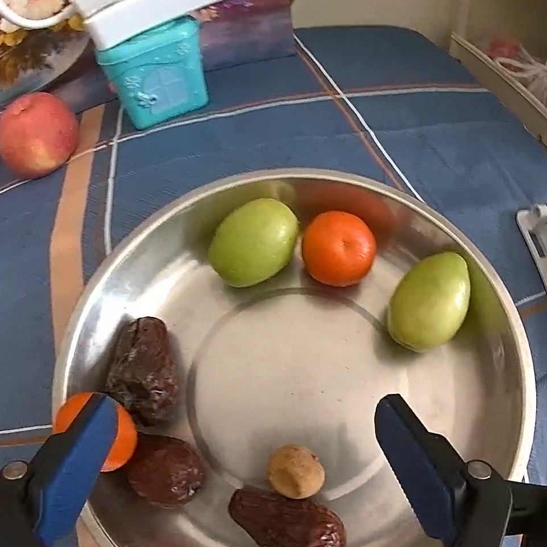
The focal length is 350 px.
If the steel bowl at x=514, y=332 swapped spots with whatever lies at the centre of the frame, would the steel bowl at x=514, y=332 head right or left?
left
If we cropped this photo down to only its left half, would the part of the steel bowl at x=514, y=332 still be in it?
no
